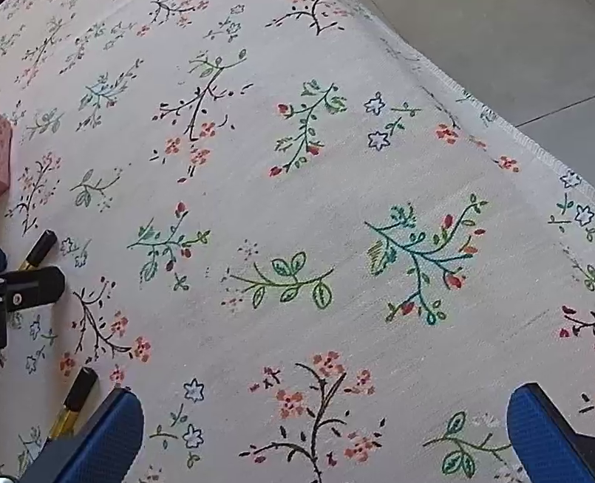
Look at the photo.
[request] What's the camera depth reading for point x=310, y=385? Roughly is fine.
[reply] ~16cm.
[request] Based on this photo, what's the distance between point x=56, y=84 and point x=567, y=35? Roughly is fine.
[reply] ~59cm.
[request] What's the distance to point x=490, y=185 from the camera position? Roughly is fine.
[reply] ~17cm.
[request] Depth of point x=225, y=219 from the viewer? Roughly is fine.
[reply] ~20cm.
